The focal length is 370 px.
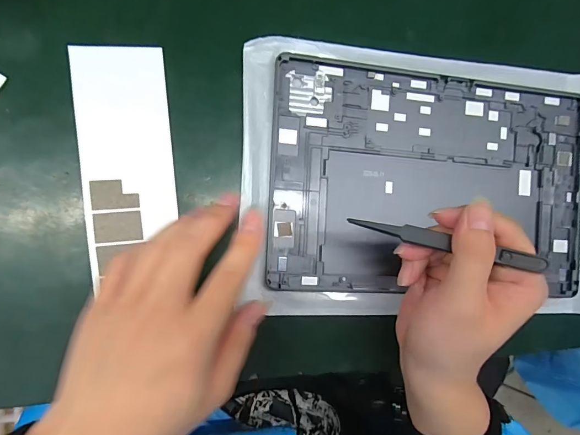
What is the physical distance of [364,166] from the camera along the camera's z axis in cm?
28.0

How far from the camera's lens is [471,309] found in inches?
7.40

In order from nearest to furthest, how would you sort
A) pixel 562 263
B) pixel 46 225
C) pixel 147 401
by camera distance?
pixel 147 401 < pixel 46 225 < pixel 562 263

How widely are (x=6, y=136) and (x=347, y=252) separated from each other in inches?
9.39

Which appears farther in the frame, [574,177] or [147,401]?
[574,177]

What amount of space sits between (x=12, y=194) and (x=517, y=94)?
0.38 meters

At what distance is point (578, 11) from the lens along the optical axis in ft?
1.01

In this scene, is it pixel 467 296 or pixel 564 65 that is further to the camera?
pixel 564 65

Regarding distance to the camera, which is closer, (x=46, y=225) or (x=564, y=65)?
(x=46, y=225)

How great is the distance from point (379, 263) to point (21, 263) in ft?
0.80

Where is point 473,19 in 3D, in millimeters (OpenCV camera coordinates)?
(148, -157, 302)

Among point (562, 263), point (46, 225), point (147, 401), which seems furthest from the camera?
point (562, 263)

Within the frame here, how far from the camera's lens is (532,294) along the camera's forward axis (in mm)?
195

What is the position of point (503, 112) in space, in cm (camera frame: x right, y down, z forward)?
(17.3, -8.4, 29.8)

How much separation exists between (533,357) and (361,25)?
62.1 centimetres

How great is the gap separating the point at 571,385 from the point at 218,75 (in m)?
0.69

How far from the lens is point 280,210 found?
0.881 ft

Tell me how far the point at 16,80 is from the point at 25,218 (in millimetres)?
89

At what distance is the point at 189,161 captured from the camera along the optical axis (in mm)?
264

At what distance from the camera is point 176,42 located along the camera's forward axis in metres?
0.27

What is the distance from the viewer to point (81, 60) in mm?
260

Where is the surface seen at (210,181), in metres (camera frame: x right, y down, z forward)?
(-0.054, -0.024, 0.261)

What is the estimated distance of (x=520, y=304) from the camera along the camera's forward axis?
194 millimetres
